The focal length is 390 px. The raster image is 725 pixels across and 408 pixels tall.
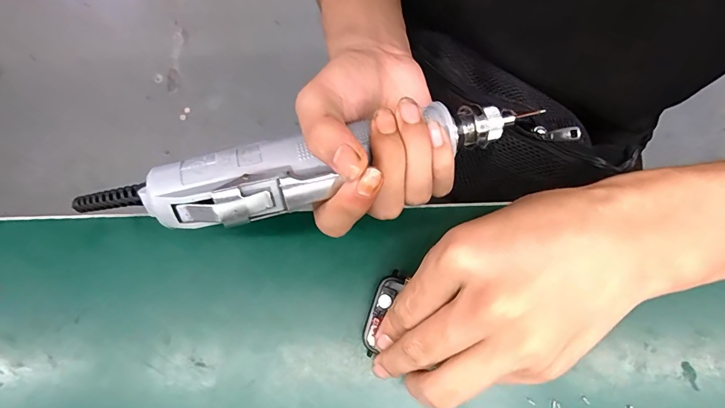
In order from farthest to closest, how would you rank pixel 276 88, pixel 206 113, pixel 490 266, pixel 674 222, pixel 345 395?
pixel 276 88
pixel 206 113
pixel 345 395
pixel 674 222
pixel 490 266

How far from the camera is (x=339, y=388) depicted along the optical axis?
0.713ft

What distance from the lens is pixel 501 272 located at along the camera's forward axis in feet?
0.465

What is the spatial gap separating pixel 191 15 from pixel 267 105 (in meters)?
0.387

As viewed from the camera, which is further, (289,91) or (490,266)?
(289,91)

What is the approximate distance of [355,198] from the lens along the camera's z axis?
178 mm

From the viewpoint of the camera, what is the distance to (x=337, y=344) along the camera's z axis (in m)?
0.223

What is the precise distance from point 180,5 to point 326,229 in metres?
1.427

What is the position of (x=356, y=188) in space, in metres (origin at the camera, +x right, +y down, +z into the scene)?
(-0.003, -0.007, 0.176)

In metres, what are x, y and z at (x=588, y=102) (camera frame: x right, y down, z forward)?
(0.190, -0.086, 0.328)

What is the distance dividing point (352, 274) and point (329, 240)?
0.026 metres

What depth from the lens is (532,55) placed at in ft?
1.005

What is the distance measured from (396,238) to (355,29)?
135 mm

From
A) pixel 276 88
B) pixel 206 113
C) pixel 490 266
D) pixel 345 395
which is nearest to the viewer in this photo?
pixel 490 266

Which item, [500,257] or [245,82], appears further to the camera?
[245,82]

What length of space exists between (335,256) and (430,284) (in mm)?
92

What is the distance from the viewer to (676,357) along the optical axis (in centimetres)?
21.5

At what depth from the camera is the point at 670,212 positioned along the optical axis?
16.6cm

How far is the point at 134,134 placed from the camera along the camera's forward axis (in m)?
1.538

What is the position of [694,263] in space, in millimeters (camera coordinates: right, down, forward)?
(136, 25, 160)

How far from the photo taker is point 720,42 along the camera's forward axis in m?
0.266

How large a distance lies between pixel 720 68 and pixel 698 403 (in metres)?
0.231

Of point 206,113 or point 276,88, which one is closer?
point 206,113
